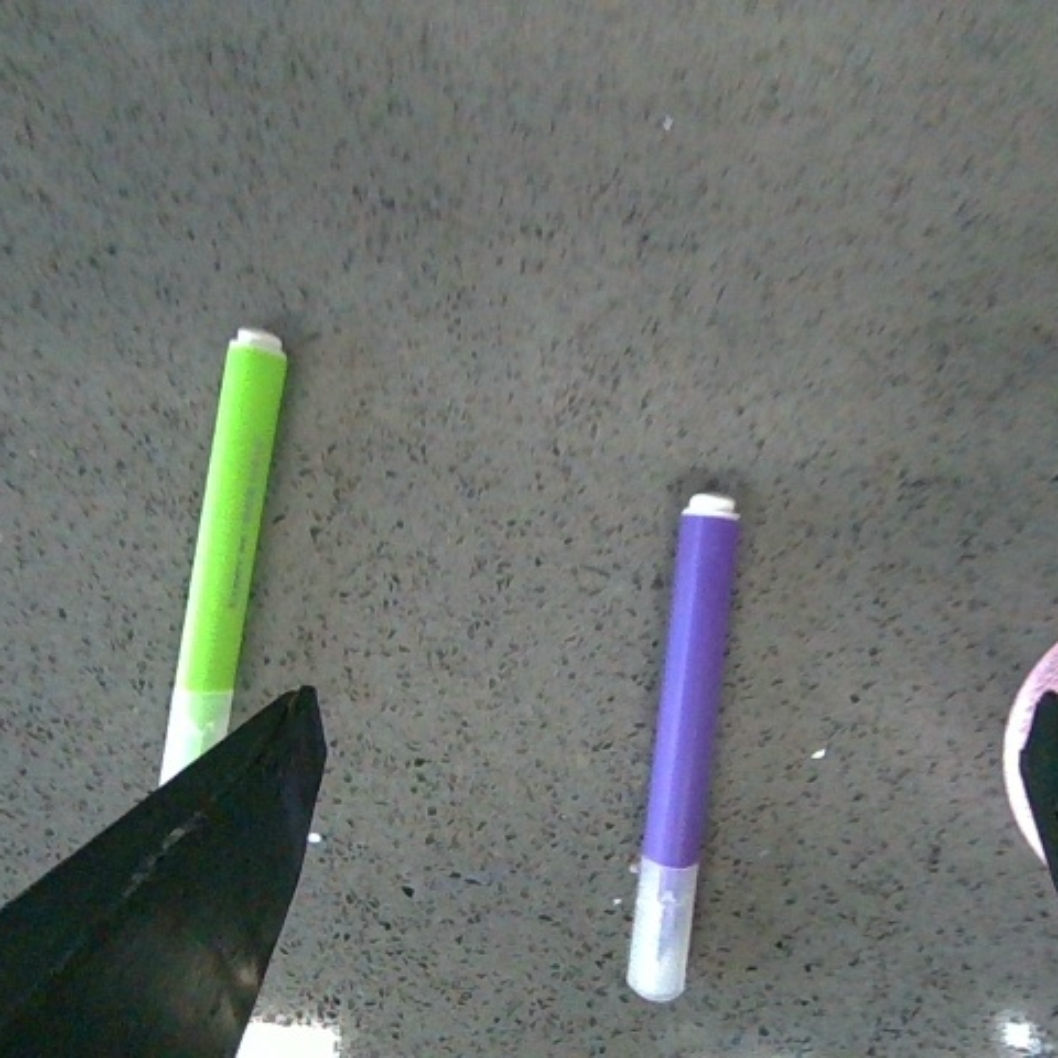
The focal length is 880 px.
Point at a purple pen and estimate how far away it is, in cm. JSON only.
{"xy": [691, 684], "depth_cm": 23.0}
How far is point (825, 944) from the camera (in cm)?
23.4
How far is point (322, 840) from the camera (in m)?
0.237
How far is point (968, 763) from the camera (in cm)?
23.5
